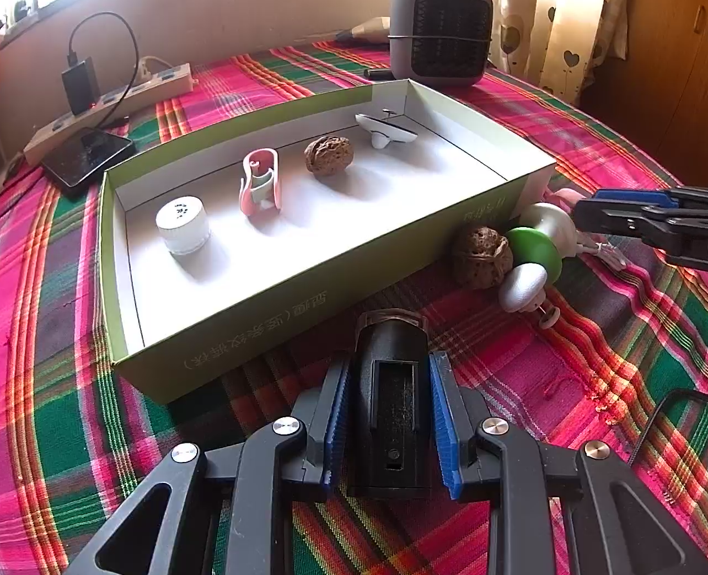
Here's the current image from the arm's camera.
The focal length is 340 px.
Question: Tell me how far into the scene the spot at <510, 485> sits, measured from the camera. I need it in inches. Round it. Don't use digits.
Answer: Two inches.

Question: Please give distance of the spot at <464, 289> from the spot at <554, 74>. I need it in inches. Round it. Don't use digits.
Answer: Thirty-seven inches.

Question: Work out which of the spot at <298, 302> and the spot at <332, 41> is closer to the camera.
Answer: The spot at <298, 302>.

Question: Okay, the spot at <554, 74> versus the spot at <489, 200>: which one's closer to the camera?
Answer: The spot at <489, 200>.

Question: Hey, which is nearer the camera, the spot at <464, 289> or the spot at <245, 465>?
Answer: The spot at <245, 465>.

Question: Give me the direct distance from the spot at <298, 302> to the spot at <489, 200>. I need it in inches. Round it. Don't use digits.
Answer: Four inches.

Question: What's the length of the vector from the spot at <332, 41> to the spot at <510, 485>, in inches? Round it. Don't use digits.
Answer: Twenty-five inches.

